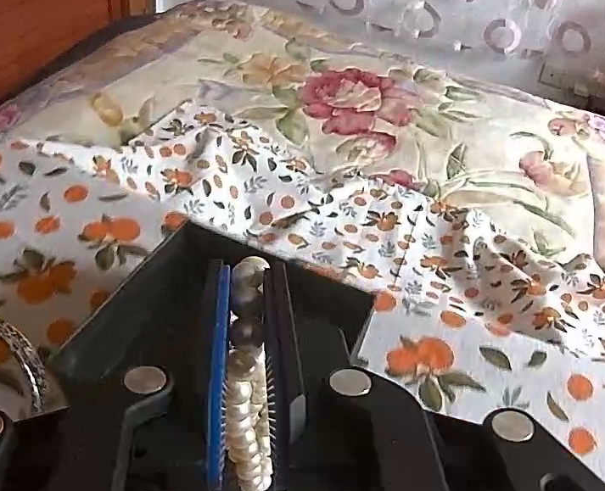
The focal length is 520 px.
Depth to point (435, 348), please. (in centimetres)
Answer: Point (435, 348) sits about 33.6 centimetres away.
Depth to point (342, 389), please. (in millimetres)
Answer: That's 84 millimetres.
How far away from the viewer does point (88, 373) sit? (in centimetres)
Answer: Somewhere near 25.3 centimetres.
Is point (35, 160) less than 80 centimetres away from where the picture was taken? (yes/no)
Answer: yes
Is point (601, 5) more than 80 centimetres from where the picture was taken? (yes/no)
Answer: yes
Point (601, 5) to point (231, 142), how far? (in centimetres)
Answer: Close to 162.9 centimetres.
